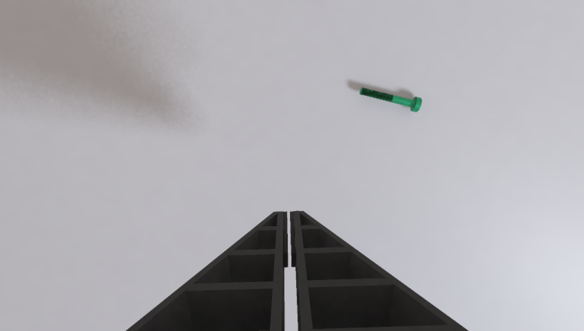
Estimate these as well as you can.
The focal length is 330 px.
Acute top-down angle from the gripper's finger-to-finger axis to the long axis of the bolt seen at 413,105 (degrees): 15 degrees
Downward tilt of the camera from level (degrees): 76 degrees
